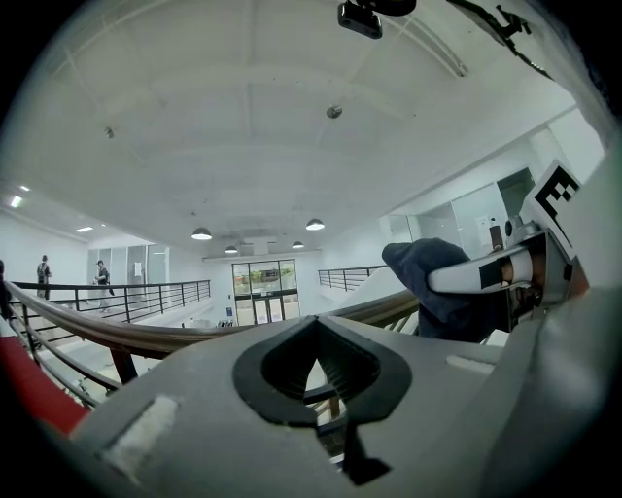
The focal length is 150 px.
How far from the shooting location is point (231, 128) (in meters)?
2.038

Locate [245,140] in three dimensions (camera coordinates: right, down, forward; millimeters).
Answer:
(-1319, -2017, 2384)

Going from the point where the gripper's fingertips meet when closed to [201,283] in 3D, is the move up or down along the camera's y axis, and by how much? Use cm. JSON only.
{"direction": "down", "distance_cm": 178.7}

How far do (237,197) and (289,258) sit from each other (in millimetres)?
4671

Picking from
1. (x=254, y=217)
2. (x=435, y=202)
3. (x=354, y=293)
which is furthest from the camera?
(x=254, y=217)

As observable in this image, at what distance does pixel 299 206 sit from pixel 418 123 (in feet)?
13.483

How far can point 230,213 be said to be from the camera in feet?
15.692

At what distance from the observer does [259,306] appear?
731.8 centimetres

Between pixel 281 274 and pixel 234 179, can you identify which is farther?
pixel 281 274

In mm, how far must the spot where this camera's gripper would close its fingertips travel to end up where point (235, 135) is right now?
3300

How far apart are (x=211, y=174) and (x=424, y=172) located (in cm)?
447.4

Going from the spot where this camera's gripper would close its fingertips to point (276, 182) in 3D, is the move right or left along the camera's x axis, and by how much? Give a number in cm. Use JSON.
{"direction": "left", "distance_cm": 100.3}

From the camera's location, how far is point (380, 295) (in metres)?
2.065

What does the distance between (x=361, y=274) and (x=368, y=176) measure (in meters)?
2.842

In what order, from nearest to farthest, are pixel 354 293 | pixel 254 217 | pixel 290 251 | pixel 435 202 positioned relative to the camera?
pixel 354 293, pixel 435 202, pixel 254 217, pixel 290 251

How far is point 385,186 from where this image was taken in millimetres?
2911

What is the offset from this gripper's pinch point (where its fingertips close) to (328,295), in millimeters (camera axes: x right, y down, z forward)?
(750, 2389, 6632)

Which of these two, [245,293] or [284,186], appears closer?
[284,186]

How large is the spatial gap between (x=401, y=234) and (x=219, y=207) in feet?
19.113

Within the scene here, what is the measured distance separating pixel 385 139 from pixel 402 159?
2.405 ft

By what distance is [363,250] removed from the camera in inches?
171.60

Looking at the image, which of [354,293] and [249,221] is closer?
[354,293]

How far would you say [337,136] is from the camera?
8.510ft

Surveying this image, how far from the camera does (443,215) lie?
330.8 cm

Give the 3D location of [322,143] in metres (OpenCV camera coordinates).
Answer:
(0.193, -2.114, 2.752)

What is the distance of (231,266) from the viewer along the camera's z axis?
7187 mm

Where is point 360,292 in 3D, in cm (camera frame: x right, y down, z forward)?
(67.5, 69.7, 200.2)
